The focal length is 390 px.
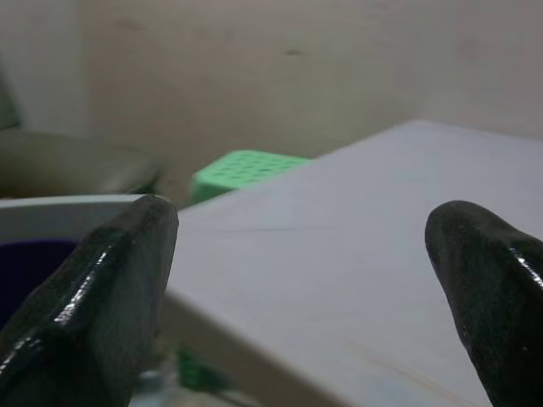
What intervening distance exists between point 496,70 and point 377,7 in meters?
0.280

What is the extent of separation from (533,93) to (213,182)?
681 mm

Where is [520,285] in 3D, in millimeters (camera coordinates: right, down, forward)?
(42, 14, 66)

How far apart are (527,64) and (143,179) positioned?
84.0 cm

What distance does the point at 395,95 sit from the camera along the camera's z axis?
2.803 ft

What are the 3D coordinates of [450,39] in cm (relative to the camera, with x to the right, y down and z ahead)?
(36.9, -33.9, 79.8)

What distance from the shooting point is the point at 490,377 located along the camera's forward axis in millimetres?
74

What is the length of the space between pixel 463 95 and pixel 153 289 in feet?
2.893

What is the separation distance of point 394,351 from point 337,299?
48 millimetres

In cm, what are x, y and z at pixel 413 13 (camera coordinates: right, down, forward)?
(29.6, -39.6, 80.4)

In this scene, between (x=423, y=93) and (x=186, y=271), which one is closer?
(x=186, y=271)

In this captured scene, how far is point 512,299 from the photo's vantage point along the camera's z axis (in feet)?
0.220

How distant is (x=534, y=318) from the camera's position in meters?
0.063

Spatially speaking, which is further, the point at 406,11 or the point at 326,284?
the point at 406,11

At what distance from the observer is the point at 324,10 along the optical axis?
873mm

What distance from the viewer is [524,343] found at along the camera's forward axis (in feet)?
0.215

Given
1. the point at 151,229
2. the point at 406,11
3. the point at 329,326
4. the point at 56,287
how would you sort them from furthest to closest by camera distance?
the point at 406,11 → the point at 329,326 → the point at 151,229 → the point at 56,287

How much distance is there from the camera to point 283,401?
0.206m

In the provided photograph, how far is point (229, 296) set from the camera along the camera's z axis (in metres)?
0.245

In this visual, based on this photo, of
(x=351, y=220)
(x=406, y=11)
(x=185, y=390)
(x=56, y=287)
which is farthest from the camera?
(x=185, y=390)

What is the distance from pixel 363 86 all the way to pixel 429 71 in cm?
13.9

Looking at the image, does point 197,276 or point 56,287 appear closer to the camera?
point 56,287

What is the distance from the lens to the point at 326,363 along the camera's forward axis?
0.203m
